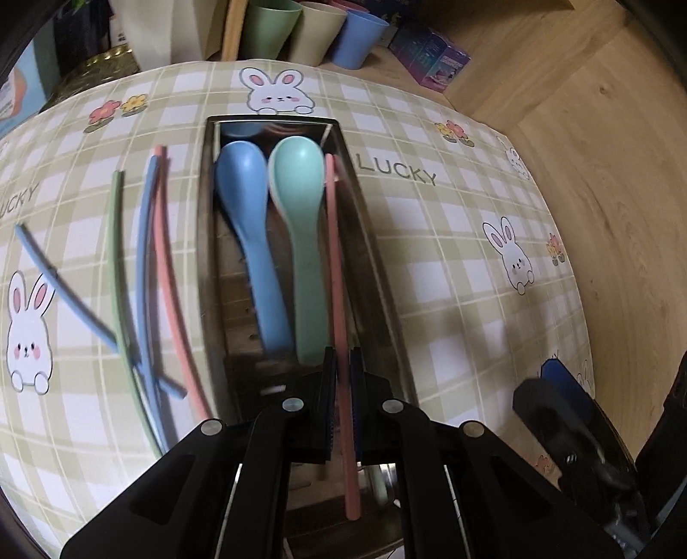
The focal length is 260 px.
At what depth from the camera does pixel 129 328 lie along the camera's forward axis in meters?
0.118

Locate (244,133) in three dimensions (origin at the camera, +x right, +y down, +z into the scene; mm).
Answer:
(-67, -106, 153)

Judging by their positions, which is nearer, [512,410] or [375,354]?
[375,354]

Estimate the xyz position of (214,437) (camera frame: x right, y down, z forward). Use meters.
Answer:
(-0.037, 0.044, 0.062)

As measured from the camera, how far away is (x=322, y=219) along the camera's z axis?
0.161m

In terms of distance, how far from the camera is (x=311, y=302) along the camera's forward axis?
0.129 metres

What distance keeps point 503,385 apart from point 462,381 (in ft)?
0.194

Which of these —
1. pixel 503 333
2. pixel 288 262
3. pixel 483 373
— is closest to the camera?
pixel 288 262

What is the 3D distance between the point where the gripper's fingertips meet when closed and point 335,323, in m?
0.016

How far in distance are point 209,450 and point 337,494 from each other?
0.379 ft

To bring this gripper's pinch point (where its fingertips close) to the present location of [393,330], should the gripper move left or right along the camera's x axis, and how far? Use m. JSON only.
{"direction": "right", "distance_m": 0.027}

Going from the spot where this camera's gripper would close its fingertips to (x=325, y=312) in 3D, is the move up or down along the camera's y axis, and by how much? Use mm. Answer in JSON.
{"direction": "up", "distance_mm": 22}

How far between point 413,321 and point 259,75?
0.295m

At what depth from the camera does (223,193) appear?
0.488ft

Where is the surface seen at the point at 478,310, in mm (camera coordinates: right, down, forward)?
(121, 22, 210)

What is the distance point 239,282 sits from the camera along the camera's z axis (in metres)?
0.150

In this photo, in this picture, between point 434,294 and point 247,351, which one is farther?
point 434,294

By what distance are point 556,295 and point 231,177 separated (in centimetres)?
40.9

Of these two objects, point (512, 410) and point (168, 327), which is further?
point (512, 410)

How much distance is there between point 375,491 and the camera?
134mm

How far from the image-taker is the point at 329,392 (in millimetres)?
86

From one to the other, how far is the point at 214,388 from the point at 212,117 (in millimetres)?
163

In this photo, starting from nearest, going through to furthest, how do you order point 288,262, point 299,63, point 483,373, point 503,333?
point 288,262 → point 483,373 → point 503,333 → point 299,63

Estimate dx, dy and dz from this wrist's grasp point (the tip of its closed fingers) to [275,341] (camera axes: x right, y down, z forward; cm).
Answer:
(-3.4, -0.6, 0.3)

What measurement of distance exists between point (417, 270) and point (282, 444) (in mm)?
163

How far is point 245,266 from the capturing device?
154 mm

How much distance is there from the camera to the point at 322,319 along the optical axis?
0.426 ft
